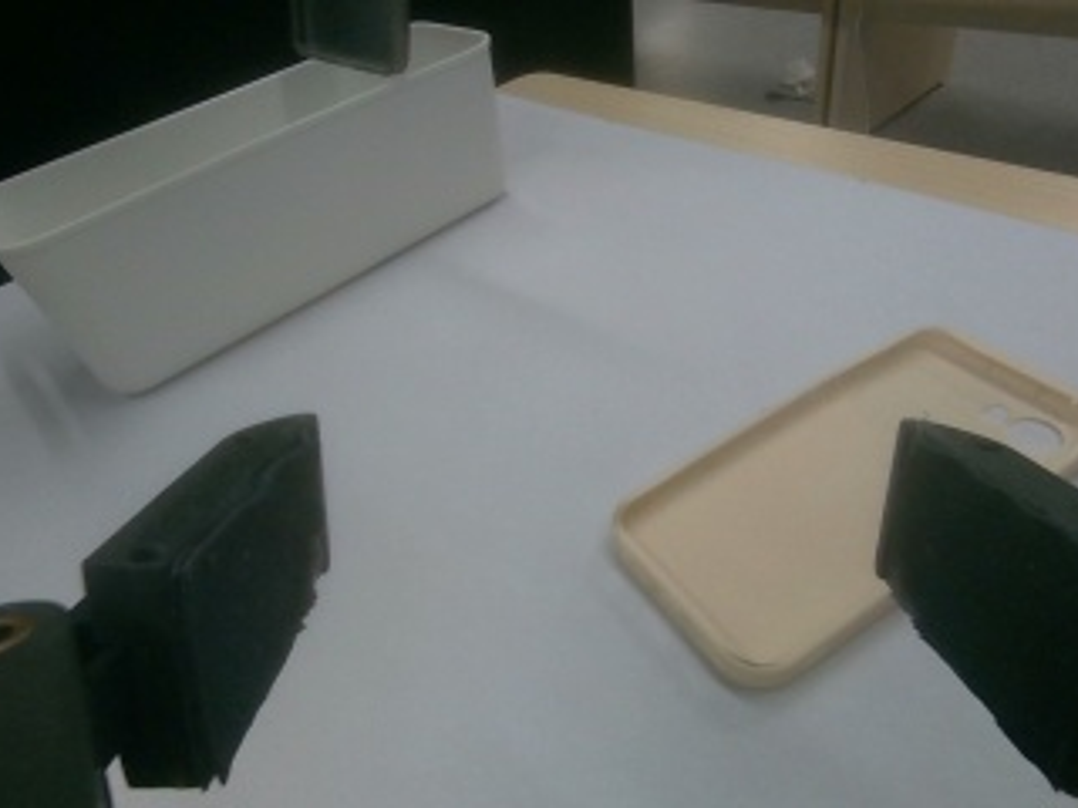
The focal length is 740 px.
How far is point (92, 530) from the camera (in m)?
0.309
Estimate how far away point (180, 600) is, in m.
0.062
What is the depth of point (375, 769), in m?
0.215
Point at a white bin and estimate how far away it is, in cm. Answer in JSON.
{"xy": [240, 203], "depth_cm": 35.7}
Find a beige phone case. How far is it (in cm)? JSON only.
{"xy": [864, 506], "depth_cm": 25.2}
